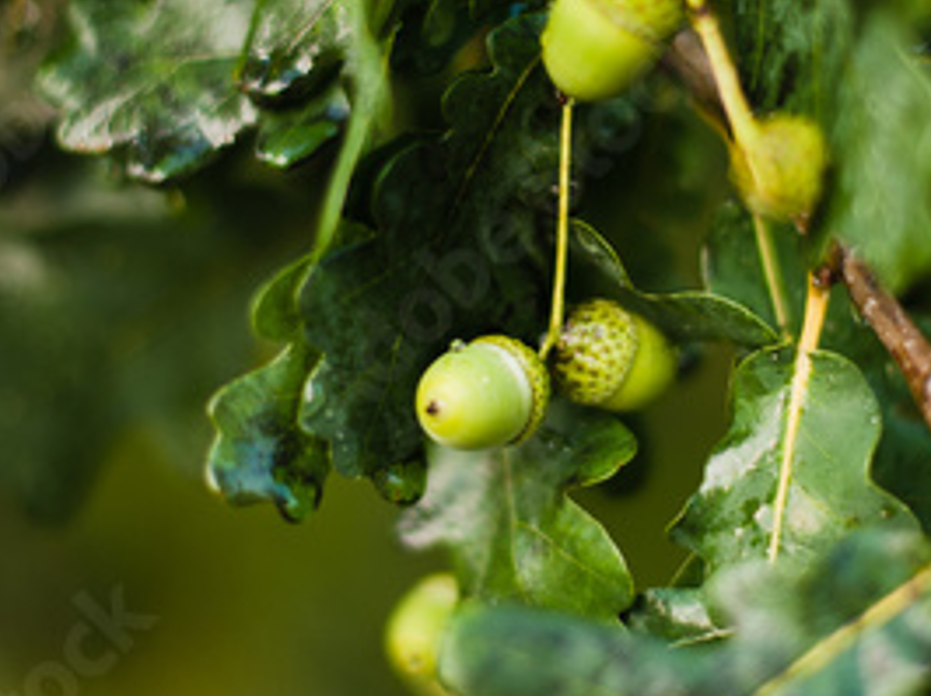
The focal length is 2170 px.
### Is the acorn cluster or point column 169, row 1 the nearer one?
The acorn cluster is nearer the lens.

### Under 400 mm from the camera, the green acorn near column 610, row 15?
yes

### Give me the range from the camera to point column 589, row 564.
Depth: 291 mm.

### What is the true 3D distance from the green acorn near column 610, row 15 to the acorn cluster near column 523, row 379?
About 49 mm apart.

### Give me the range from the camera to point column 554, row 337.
It's about 290 mm away.

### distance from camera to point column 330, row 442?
I'd estimate 285 mm.

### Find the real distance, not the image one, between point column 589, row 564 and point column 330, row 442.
approx 39 mm

